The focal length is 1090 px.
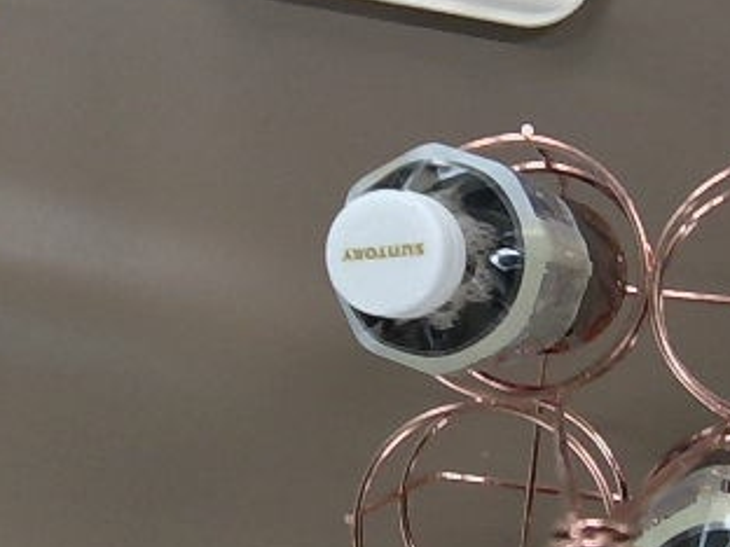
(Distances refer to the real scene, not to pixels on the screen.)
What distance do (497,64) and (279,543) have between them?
289mm

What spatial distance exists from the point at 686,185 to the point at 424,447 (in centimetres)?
19.9

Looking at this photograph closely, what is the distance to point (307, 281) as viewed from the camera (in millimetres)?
608

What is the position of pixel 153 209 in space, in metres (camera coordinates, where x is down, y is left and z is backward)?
(-0.036, 0.119, -0.630)

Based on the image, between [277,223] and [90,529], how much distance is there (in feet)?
0.67

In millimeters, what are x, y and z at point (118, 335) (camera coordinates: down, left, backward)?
(36, 139, -630)

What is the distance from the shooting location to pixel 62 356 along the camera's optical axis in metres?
0.64

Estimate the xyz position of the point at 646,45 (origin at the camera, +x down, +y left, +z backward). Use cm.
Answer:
(-12.1, -15.0, -57.5)

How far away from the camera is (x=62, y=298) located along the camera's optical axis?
63.9 centimetres

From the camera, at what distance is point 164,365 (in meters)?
0.62

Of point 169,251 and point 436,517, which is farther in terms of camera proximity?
point 169,251

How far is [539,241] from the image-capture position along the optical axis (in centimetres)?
30.7

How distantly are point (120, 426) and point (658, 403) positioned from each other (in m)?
0.30

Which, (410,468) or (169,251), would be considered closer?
(410,468)

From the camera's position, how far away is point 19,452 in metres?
0.64

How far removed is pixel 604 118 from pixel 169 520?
32.7 centimetres

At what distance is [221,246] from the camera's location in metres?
0.62

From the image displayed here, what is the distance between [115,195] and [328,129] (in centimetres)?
12.8

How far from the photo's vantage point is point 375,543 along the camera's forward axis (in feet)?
1.94

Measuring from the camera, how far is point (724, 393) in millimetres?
555
